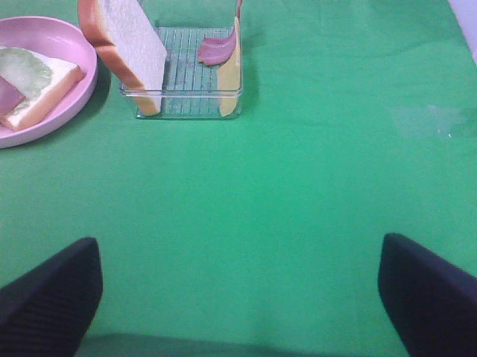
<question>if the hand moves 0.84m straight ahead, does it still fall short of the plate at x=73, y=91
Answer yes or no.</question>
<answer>no</answer>
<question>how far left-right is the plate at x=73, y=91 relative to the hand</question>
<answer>0.186m left</answer>
